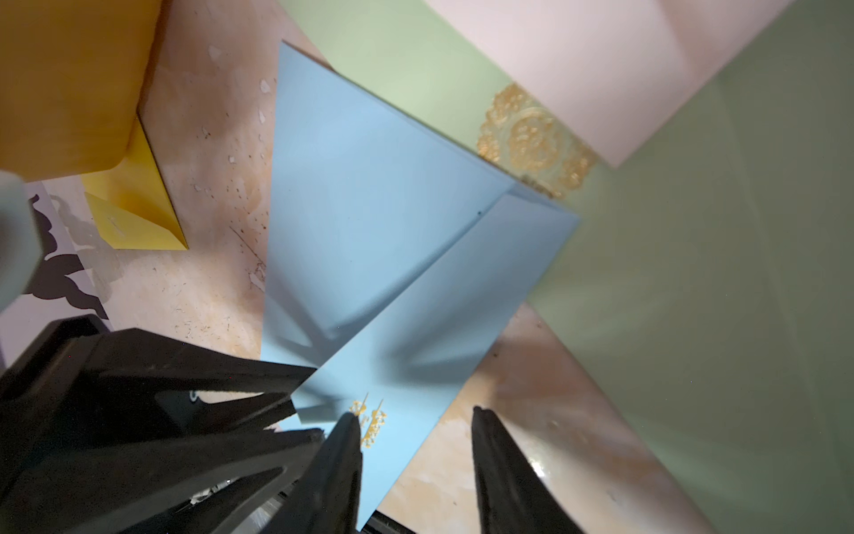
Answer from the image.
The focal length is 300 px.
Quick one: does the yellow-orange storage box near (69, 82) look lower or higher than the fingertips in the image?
higher
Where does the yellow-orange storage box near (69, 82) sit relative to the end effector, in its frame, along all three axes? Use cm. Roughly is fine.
left by 17 cm, up by 9 cm, forward by 10 cm
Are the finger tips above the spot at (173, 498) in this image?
yes
